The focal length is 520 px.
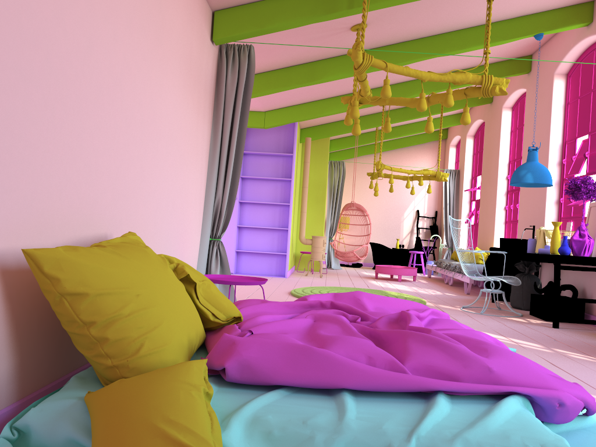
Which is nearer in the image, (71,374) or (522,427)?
(522,427)

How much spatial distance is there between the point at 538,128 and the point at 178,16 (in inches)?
253

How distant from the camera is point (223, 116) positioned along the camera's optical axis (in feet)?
17.1

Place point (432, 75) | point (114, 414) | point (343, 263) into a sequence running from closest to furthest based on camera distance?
point (114, 414)
point (432, 75)
point (343, 263)

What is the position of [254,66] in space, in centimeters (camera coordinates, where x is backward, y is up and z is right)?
(-524, 165, -45)

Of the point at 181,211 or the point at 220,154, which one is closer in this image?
the point at 181,211

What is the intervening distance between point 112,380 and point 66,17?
161 centimetres

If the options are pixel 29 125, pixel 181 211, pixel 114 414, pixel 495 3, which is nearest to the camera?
pixel 114 414

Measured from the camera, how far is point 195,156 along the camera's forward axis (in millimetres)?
4657

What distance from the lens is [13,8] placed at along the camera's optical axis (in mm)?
1940

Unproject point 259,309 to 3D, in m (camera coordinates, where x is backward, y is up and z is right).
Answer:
(-3.08, -0.48, -0.23)

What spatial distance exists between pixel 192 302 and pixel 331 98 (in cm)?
697

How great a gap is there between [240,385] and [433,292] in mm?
7157

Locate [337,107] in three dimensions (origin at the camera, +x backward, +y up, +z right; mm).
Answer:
(-8904, 2096, 678)

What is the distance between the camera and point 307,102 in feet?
29.3

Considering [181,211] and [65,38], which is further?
[181,211]

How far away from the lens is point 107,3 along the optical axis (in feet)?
8.92

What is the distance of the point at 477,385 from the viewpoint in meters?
2.14

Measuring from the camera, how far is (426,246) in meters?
14.4

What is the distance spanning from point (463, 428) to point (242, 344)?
91cm

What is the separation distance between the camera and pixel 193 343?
2363 mm

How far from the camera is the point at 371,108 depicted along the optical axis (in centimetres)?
1036

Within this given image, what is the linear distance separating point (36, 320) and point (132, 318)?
0.53 meters
